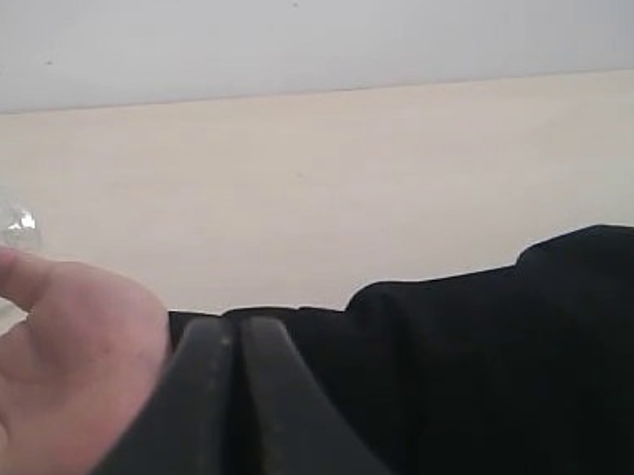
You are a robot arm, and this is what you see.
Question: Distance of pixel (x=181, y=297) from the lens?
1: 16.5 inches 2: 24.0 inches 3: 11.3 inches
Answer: 1

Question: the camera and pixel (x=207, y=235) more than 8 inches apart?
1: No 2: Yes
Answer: 2

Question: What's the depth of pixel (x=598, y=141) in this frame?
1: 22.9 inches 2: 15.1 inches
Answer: 1

